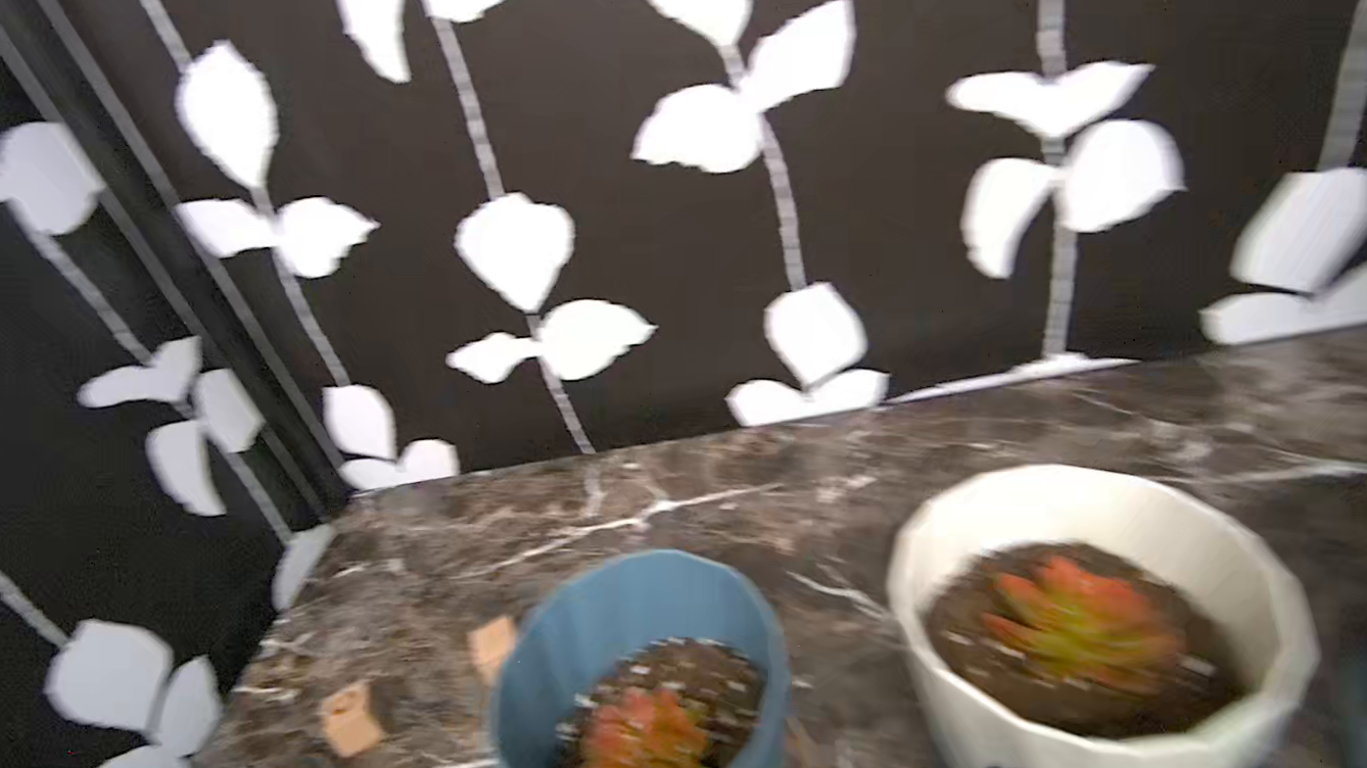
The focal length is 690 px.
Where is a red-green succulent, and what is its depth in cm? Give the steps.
Location: (1092, 632)
Edges: (1063, 678), (1104, 577)
Apparent size = √((1104 - 1063)² + (678 - 577)²) = 109 px
True size ≈ 4.7 cm
Depth = focal length · true size / apparent size = 690 · 4.7 / 109 = 29.8 cm
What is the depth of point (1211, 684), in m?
0.27
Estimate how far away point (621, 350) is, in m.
0.65
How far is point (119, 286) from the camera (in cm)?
58.5
